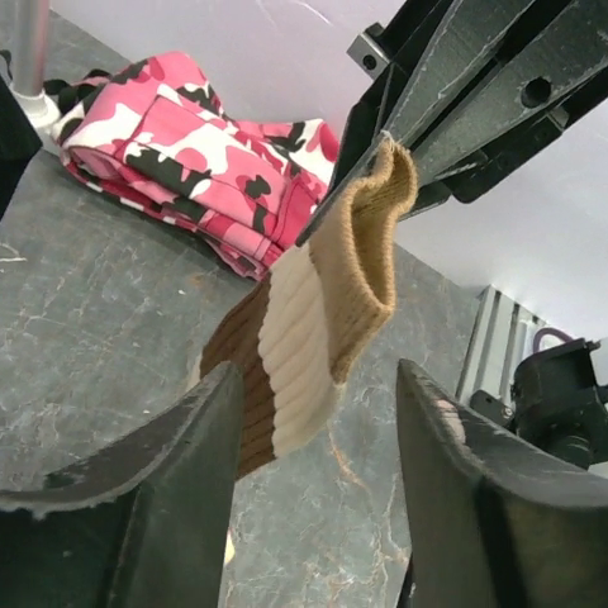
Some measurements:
Operator: Can you see if the pink camouflage cloth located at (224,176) is left of the fingertips? Return a boolean.
Robot: True
Operator: Tell me how much farther the gripper must advance to line up with the pink camouflage cloth. Answer in a sentence.
Robot: Counting only the direction the gripper points, the pink camouflage cloth is ahead of the jaw tips by 0.330 m.
